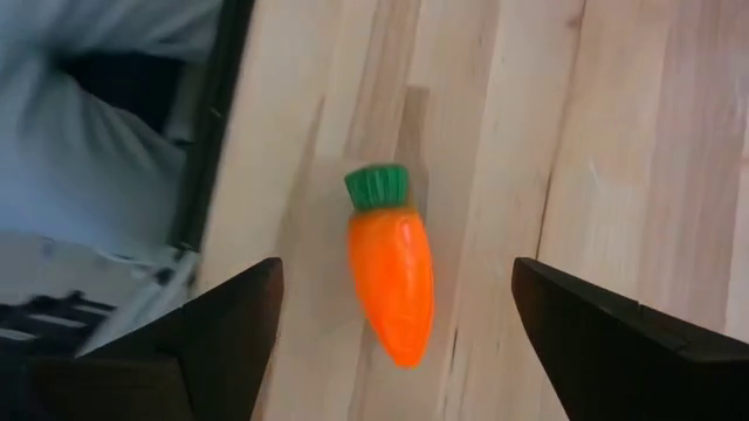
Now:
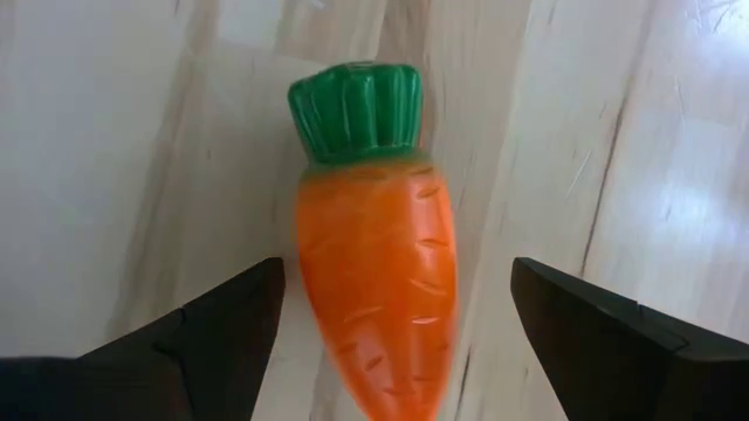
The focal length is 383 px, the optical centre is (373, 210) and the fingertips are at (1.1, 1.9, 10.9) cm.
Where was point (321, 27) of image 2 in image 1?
[364, 144]
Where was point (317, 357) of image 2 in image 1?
[362, 321]
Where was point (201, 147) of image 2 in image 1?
[306, 205]
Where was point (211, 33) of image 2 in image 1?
[313, 150]
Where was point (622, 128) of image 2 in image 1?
[552, 184]
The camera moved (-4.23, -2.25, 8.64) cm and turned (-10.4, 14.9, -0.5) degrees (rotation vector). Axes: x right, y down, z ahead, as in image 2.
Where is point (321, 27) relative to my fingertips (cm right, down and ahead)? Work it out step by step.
Same point in image 1: (364, 144)
Lens distortion: small
With the camera's turn undone = (364, 144) rotated by (10.4, -14.9, 0.5) degrees = (259, 64)
Parallax in x = 259 - 321 = -62 px
Pixels from centre = 259 - 373 = -114 px
Depth = (focal length * move right - pixels from centre * move ahead) / parallax = (383 * (-4.23) - (-114) * 8.64) / (-62) = (-1620.09 - (-984.96)) / (-62) = -635.13 / (-62) = 10.2 cm
Right of the camera = (x - centre x) * depth / focal length = (321 - 373) * 10.2 / 383 = -1.4 cm
Down from the camera = (y - centre y) * depth / focal length = (27 - 210) * 10.2 / 383 = -4.9 cm
From the fingertips = (right, down, depth) - fingertips = (-1.4, -4.9, 10.2) - (1.1, 1.9, 10.9) = (-2.5, -6.8, -0.7) cm
Between the fingers? no
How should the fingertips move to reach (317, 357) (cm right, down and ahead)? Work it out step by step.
Same point in image 1: (362, 321)
Lens distortion: small
With the camera's turn undone = (362, 321) rotated by (10.4, -14.9, 0.5) degrees = (261, 251)
Parallax in y = 251 - 357 = -106 px
Pixels from centre = 251 - 210 = 41 px
Depth = (focal length * move down - pixels from centre * move ahead) / parallax = (383 * (-2.25) - 41 * 8.64) / (-106) = (-861.75 - 354.24) / (-106) = -1215.99 / (-106) = 11.5 cm
Right of the camera = (x - centre x) * depth / focal length = (317 - 373) * 11.5 / 383 = -1.7 cm
Down from the camera = (y - centre y) * depth / focal length = (357 - 210) * 11.5 / 383 = 4.4 cm
From the fingertips = (right, down, depth) - fingertips = (-1.7, 4.4, 11.5) - (1.1, 1.9, 10.9) = (-2.8, 2.5, 0.6) cm
Between the fingers? no
